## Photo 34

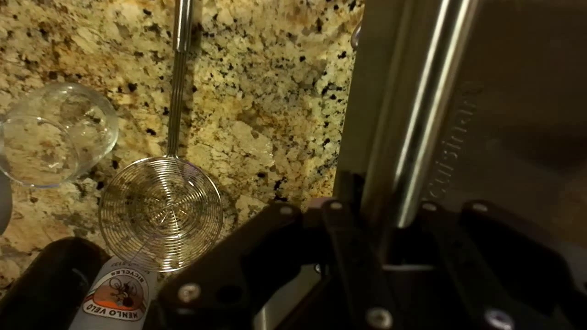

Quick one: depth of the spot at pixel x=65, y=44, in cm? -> around 34.7 cm
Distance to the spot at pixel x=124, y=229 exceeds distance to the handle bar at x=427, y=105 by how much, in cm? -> around 35.1 cm
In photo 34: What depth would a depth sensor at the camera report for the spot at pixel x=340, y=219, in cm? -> around 11.7 cm
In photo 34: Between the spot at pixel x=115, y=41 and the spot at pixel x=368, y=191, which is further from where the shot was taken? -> the spot at pixel x=115, y=41
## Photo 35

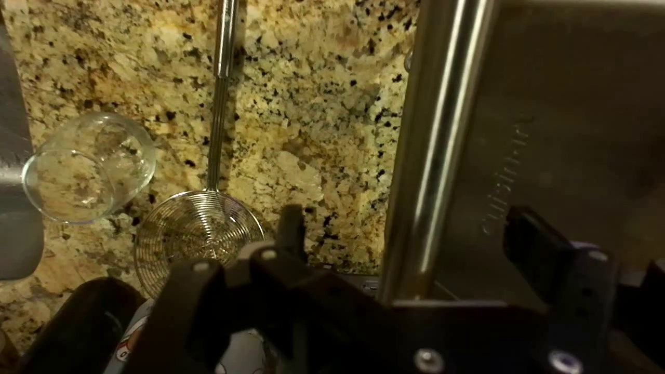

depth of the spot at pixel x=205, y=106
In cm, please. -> around 39.3 cm
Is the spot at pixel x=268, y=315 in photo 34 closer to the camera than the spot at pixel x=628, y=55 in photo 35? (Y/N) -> Y
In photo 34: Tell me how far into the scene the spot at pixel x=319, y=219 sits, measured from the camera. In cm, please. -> around 12.3 cm
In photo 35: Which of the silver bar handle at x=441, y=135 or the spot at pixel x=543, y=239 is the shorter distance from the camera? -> the silver bar handle at x=441, y=135
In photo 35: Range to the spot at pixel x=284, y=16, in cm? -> around 36.5 cm
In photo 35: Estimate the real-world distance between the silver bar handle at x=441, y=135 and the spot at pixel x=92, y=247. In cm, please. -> around 47.3 cm
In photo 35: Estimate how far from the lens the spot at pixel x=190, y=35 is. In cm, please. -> around 36.4 cm
